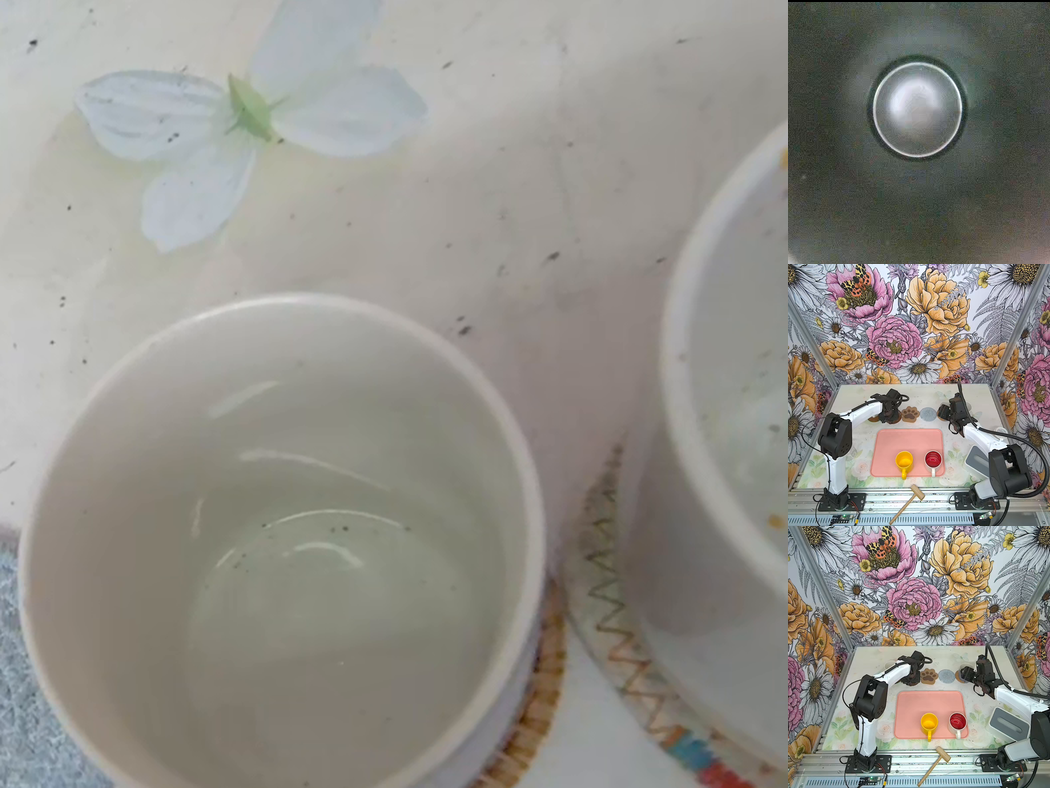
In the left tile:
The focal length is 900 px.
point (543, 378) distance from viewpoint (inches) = 10.2
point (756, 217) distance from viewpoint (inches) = 6.4
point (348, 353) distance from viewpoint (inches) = 6.9
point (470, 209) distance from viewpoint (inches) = 11.1
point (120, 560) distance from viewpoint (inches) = 7.3
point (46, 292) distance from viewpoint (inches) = 11.4
